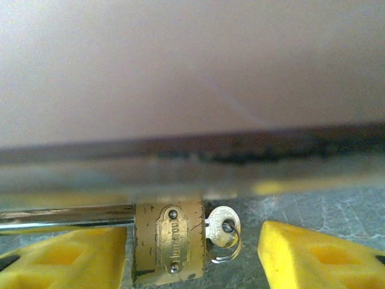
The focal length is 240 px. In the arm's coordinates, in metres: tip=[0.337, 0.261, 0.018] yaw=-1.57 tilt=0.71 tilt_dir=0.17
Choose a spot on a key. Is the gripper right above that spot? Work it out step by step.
Key: pixel (222, 227)
Going straight down, the gripper lands at: (195, 231)
Gap right in the picture ≈ 0.011 m
Gap up in the picture ≈ 0.001 m
Picture right, in the arm's axes = (cos(yaw), sin(yaw)) = (cos(-1.57), sin(-1.57)) = (0.001, -1.000)
Picture up, in the arm's axes = (-sin(yaw), cos(yaw)) = (1.000, 0.001)
Move = gap right × picture right + gap up × picture up = 0.011 × (0.001, -1.000) + 0.001 × (1.000, 0.001) = (0.001, -0.011) m
New position = tip + move = (0.337, 0.261) + (0.001, -0.011) = (0.338, 0.250) m
Distance to move = √(0.001² + (-0.011)²) = 0.011 m
Lined up (within 0.02 m)? 0.011 < 0.02, so yes
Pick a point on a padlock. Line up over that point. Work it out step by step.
Padlock: pixel (171, 241)
Going straight down, the gripper lands at: (195, 231)
Gap right in the picture ≈ -0.006 m
Gap up in the picture ≈ -0.002 m
Picture right, in the arm's axes = (cos(yaw), sin(yaw)) = (cos(-1.57), sin(-1.57)) = (0.001, -1.000)
Picture up, in the arm's axes = (-sin(yaw), cos(yaw)) = (1.000, 0.001)
Move = gap right × picture right + gap up × picture up = -0.006 × (0.001, -1.000) + (-0.002) × (1.000, 0.001) = (-0.002, 0.006) m
New position = tip + move = (0.337, 0.261) + (-0.002, 0.006) = (0.335, 0.267) m
Distance to move = √((-0.002)² + 0.006²) = 0.006 m
Lined up to begin with (within 0.02 m)? 0.006 < 0.02, so yes
